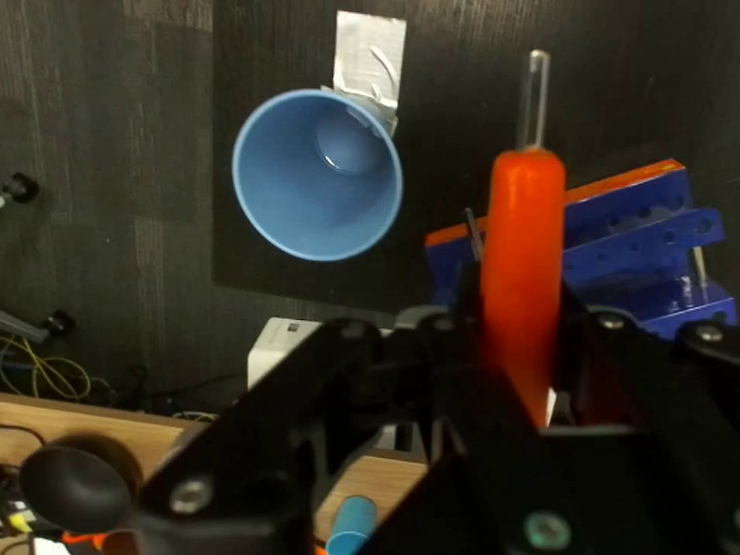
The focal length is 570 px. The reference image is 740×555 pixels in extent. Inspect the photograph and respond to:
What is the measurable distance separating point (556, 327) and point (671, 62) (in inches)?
13.67

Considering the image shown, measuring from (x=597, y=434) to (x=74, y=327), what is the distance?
1119 millimetres

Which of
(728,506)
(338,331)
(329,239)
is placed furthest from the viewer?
(329,239)

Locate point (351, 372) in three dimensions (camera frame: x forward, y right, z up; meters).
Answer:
(0.110, -0.004, -0.018)

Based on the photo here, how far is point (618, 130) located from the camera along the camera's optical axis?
420mm

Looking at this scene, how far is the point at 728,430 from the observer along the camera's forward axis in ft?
0.271

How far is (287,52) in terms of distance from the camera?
0.442 meters

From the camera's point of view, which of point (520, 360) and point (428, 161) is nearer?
point (520, 360)

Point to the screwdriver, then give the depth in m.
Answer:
[527, 234], 0.142 m

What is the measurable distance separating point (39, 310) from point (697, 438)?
1.164 meters

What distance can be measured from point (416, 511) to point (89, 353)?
1.128 metres

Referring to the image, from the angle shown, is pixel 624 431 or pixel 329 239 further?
pixel 329 239

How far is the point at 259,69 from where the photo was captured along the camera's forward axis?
44.5 cm

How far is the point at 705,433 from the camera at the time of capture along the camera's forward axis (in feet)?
0.269

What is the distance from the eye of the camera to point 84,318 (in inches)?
41.22

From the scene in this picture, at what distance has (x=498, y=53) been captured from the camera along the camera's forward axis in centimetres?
41.7

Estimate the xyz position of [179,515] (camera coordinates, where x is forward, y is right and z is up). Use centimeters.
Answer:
(7.6, -2.5, -3.1)

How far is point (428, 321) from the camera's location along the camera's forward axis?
0.127m
